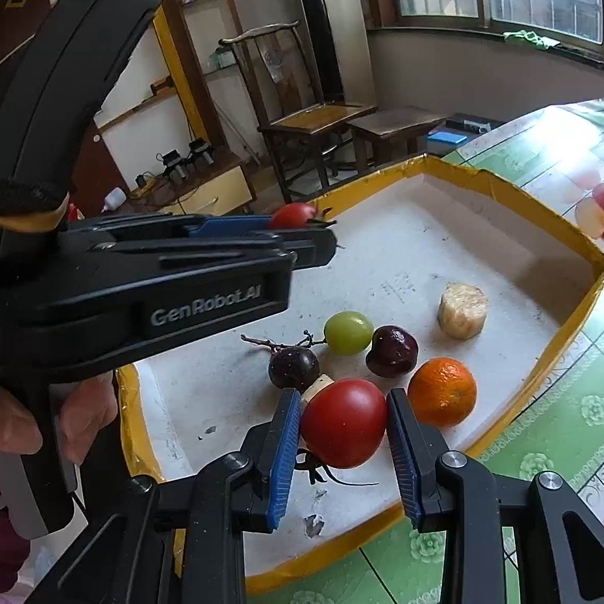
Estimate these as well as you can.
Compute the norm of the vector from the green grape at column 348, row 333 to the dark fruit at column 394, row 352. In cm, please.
approx. 3 cm
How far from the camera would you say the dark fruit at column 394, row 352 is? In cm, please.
approx. 17 cm
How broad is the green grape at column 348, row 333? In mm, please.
approx. 27 mm
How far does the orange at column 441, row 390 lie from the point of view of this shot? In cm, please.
approx. 14 cm
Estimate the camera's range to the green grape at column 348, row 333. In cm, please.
approx. 18 cm
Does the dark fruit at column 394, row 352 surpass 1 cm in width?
yes
